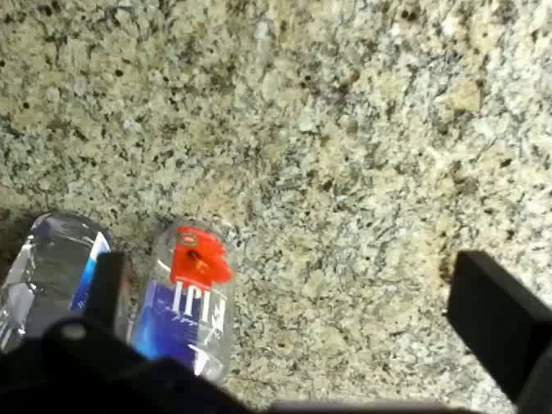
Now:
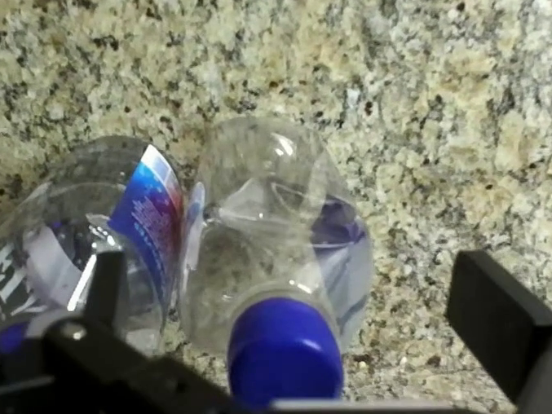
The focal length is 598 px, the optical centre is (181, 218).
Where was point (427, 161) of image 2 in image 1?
[264, 278]
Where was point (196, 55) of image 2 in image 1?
[143, 185]
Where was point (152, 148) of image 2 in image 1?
[99, 235]
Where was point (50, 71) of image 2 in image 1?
[47, 163]
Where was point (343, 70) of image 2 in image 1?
[230, 221]
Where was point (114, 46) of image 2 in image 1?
[93, 164]
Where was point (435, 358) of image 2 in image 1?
[237, 370]
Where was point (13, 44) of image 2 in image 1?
[27, 142]
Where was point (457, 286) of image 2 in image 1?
on the gripper
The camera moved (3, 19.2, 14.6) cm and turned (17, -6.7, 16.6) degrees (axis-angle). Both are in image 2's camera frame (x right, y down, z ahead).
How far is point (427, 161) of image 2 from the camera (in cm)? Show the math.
Same point in image 1: (264, 278)
Lens distortion: small
Corrected for the turn = (264, 278) rotated by (-17, 6.7, -16.6) degrees = (388, 429)
Shift in y = 429 - 161 = 268 px
Pixels from centre = 429 - 218 = 211 px
Depth = (focal length × move down - pixels from centre × move ahead) / shift = (598 × 19.2 - 211 × 14.6) / 268 = (11481.6 - 3080.6) / 268 = 8401 / 268 = 31.3 cm
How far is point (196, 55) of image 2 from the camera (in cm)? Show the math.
Same point in image 1: (143, 185)
Lens distortion: small
Corrected for the turn = (143, 185) rotated by (-17, 6.7, -16.6) degrees = (231, 365)
Shift in y = 365 - 55 = 310 px
Pixels from centre = 365 - 218 = 147 px
Depth = (focal length × move down - pixels from centre × move ahead) / shift = (598 × 19.2 - 147 × 14.6) / 310 = (11481.6 - 2146.2) / 310 = 9335.4 / 310 = 30.1 cm
